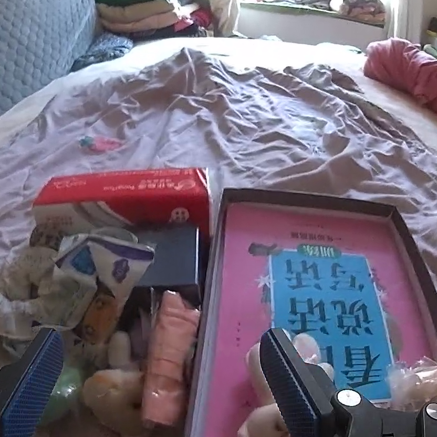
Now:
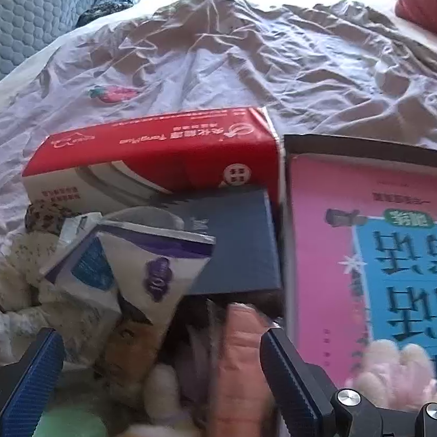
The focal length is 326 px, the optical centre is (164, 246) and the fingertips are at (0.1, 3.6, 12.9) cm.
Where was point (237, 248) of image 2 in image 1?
[172, 258]
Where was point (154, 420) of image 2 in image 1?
[114, 367]
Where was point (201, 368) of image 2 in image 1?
[146, 333]
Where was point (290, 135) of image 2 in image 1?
[228, 188]
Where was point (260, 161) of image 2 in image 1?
[196, 207]
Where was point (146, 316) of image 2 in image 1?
[112, 292]
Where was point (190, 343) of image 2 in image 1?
[140, 318]
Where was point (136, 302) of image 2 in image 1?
[107, 282]
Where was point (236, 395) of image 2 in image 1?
[165, 343]
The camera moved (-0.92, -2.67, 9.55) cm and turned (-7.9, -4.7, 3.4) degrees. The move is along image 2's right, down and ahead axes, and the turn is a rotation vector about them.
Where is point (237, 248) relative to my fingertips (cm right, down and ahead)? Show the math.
Same point in image 1: (172, 258)
Lens distortion: small
With the camera's turn undone = (172, 258) rotated by (7.9, 4.7, -3.4) degrees = (198, 212)
Disparity in x = 198 - 237 = -39 px
Pixels from centre = 198 - 164 = 34 px
Depth = (focal length * move right - pixels from centre * move ahead) / disparity = (326 * (-0.92) - 34 * 9.55) / (-39) = (-299.92 - 324.7) / (-39) = -624.62 / (-39) = 16.0 cm
Right of the camera = (x - centre x) * depth / focal length = (237 - 164) * 16.0 / 326 = 3.6 cm
Down from the camera = (y - centre y) * depth / focal length = (248 - 246) * 16.0 / 326 = 0.1 cm
Offset = (right, down, depth) - fingertips = (3.6, 0.1, 16.0) - (0.1, 3.6, 12.9) = (3.5, -3.5, 3.1) cm
Between the fingers? no
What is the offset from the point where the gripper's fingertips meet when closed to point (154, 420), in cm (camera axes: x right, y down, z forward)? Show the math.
Same point in image 1: (114, 367)
Lens distortion: too large to triangulate
Estimated depth: about 14.1 cm
Right of the camera: about -0.5 cm
Down from the camera: about 8.4 cm
Offset = (right, down, depth) - fingertips = (-0.5, 8.4, 14.1) - (0.1, 3.6, 12.9) = (-0.6, 4.8, 1.2) cm
Between the fingers? no
